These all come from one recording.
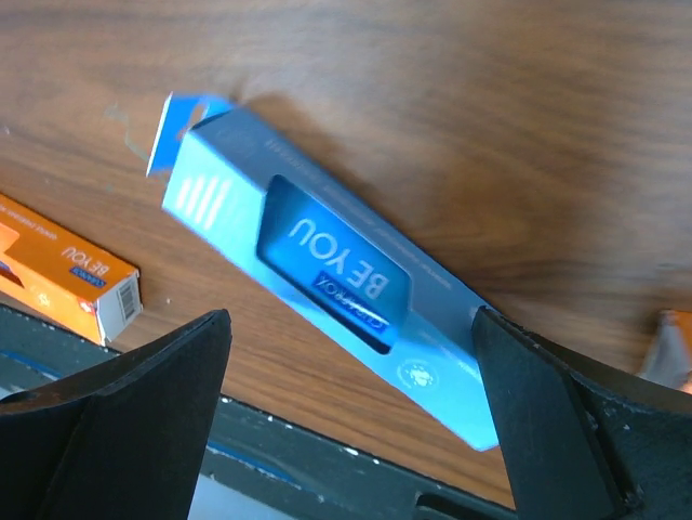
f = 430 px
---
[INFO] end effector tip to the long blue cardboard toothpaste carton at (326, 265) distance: 2.0 cm
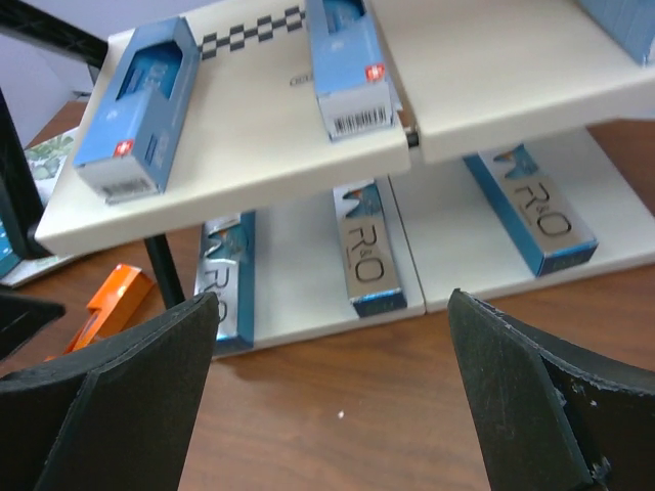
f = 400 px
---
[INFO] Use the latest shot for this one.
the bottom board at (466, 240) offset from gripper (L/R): right 13.4 cm
